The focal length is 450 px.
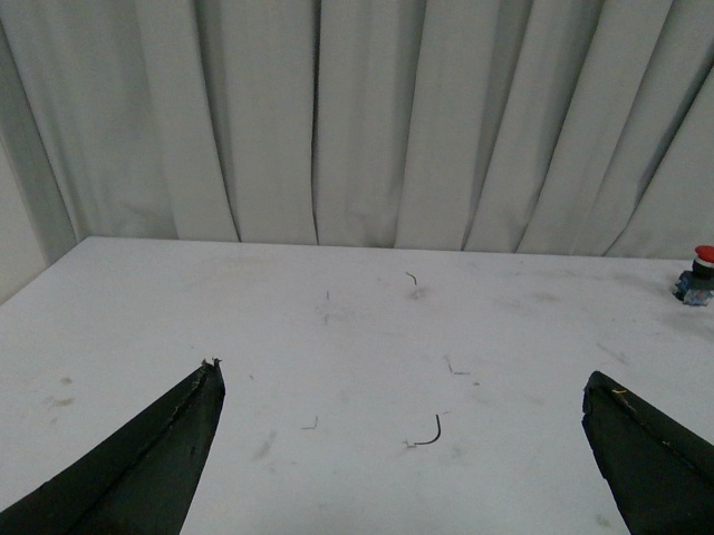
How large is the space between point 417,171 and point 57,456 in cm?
50.5

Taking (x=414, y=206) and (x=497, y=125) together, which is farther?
(x=414, y=206)

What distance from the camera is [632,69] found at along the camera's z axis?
0.521 m

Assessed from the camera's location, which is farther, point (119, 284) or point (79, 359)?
point (119, 284)

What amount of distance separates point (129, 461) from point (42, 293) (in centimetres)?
62.2

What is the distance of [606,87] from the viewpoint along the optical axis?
1.752 feet

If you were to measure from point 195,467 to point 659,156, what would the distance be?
706mm

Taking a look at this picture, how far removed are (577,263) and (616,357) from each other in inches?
8.67

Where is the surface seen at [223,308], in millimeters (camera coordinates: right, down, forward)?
(-166, 42, 555)

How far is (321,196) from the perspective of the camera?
2.117 feet

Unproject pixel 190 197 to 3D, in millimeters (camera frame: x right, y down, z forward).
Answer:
(-242, -111, 644)

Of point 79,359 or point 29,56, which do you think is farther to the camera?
point 29,56

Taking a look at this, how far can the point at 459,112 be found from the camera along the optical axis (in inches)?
22.03

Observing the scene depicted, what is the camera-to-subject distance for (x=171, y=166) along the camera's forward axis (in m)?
0.610

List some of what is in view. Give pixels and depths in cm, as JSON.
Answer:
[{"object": "red button", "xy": [698, 276], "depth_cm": 58.1}]

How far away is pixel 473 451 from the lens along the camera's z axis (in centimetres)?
38.7

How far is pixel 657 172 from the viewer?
1.988 feet

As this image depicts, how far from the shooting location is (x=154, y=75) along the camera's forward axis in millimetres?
538
